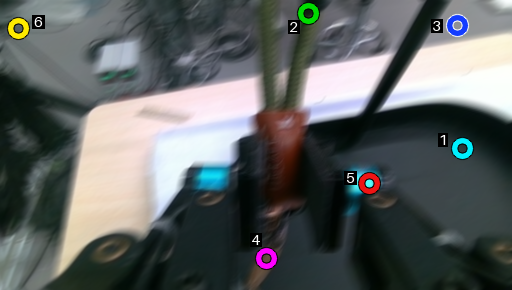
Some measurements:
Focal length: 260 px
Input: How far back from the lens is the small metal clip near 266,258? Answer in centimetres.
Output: 10.2 centimetres
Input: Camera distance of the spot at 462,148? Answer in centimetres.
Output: 26.5 centimetres
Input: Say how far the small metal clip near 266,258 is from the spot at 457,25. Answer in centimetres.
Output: 207.4 centimetres
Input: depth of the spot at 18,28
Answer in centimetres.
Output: 175.7 centimetres
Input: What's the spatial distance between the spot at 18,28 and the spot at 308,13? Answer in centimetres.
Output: 243.9 centimetres
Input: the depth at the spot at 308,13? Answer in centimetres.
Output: 8.9 centimetres
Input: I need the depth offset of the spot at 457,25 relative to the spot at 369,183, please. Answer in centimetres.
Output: 151.2 centimetres
